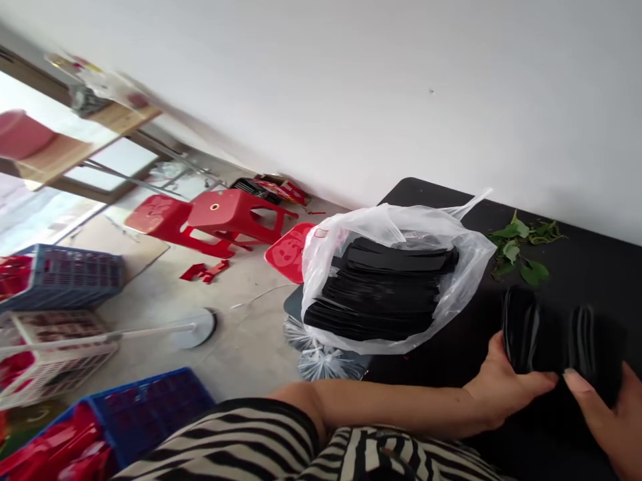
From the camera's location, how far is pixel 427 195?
0.543m

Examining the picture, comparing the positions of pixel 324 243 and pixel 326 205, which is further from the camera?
pixel 326 205

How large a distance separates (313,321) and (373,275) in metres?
0.166

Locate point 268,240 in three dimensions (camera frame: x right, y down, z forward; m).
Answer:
(-0.302, -0.005, 1.454)

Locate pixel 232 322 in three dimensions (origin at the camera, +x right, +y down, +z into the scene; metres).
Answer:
(-0.537, 0.703, 1.575)

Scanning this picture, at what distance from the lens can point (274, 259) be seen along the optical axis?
3.264 feet

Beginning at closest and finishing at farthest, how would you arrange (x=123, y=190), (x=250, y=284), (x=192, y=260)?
1. (x=250, y=284)
2. (x=192, y=260)
3. (x=123, y=190)

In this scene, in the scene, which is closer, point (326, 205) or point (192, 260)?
point (326, 205)

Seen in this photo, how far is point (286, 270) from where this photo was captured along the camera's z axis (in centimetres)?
98.6

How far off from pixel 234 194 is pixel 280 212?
32.1 cm

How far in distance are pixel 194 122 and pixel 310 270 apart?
1.492 metres

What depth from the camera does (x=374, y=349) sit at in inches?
15.58

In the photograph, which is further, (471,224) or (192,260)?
(192,260)

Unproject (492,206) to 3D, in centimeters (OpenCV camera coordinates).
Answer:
(43.0, -11.8, 44.5)

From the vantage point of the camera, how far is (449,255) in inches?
16.51

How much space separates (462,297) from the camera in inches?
13.98

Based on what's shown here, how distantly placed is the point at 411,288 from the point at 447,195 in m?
0.362

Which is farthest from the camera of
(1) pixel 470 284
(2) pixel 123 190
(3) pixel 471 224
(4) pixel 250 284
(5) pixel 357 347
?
(2) pixel 123 190

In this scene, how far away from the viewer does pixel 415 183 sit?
0.558 m

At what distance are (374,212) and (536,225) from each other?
0.391 meters

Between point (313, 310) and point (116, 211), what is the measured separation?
9.626 feet

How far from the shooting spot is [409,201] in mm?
562

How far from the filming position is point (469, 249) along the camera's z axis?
37.9 centimetres
